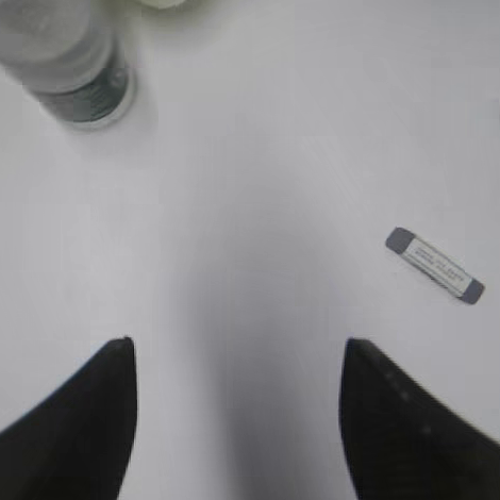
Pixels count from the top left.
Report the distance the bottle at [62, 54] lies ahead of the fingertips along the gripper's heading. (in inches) 5.5
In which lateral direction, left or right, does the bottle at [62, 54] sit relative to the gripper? left
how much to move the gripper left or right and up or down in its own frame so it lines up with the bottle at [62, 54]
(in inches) left by 2.9, up by 2.5
